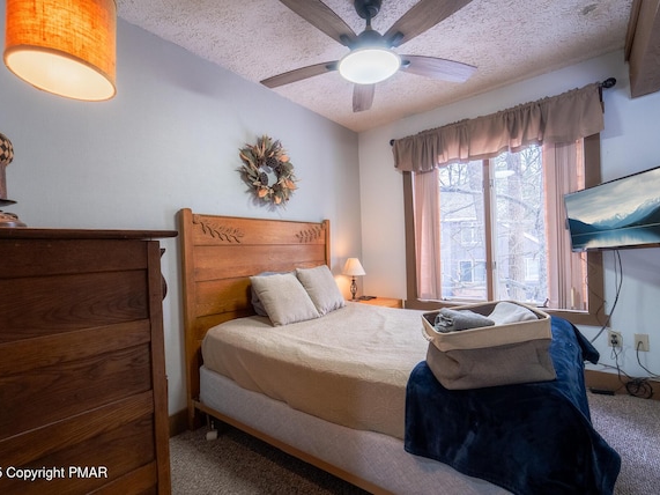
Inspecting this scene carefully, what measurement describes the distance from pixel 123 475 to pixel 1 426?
1.03ft

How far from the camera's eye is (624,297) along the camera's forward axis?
2.48 m

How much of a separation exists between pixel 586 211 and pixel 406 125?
1.99 metres

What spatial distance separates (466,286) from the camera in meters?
3.31

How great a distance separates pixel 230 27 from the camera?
82.6 inches

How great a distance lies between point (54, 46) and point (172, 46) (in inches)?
73.5

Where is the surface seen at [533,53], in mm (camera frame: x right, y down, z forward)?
(1627, -1548, 2519)

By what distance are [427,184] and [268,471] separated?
297 centimetres

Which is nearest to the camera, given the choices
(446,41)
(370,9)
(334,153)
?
(370,9)

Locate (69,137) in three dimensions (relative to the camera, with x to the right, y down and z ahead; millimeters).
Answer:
(-1479, -627, 1787)

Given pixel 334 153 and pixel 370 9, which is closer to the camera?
pixel 370 9

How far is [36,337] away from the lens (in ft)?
2.37

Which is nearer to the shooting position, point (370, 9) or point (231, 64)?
point (370, 9)

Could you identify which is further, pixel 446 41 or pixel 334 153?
pixel 334 153

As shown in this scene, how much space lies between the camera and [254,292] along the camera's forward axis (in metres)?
2.47

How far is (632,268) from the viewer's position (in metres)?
2.45

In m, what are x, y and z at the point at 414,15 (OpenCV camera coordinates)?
(0.43, -1.17, 1.59)

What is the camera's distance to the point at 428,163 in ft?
11.1

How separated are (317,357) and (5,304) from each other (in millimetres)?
1204

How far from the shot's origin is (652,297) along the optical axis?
2391 mm

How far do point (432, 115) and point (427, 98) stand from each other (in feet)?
0.92

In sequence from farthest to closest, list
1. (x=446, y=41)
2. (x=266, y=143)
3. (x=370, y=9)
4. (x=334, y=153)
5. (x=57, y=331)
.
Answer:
(x=334, y=153)
(x=266, y=143)
(x=446, y=41)
(x=370, y=9)
(x=57, y=331)

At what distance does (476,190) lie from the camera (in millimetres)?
3220
